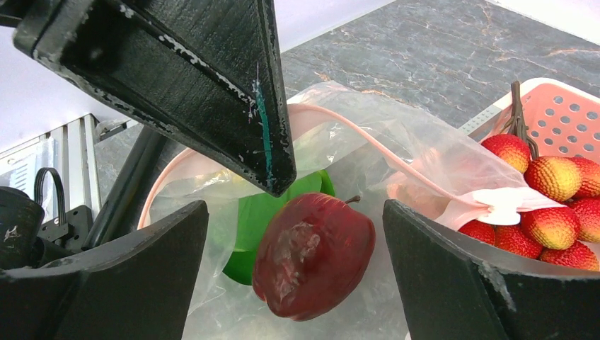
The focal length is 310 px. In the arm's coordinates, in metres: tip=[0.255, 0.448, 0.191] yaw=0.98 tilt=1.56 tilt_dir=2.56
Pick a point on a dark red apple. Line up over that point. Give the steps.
Dark red apple: pixel (315, 255)
Spot straight below the gripper: (295, 205)
Offset right in the picture: about 0.005 m
Offset up in the picture: about -0.007 m
Picture right, in the arm's axes = (cos(yaw), sin(yaw)) = (cos(0.98), sin(0.98)) = (0.557, 0.830)
Picture up, in the arm's axes = (-sin(yaw), cos(yaw)) = (-0.830, 0.557)
Move = offset right * picture right + offset up * picture up = 0.005 * (0.557, 0.830) + (-0.007) * (-0.830, 0.557) = (0.009, 0.000) m
Goal = tip + move = (0.255, 0.448) + (0.009, 0.000) = (0.264, 0.448) m
Distance to move = sqrt(0.009^2 + 0.000^2) = 0.009 m
Lined up before moving (within 0.02 m)? 0.009 < 0.02, so yes
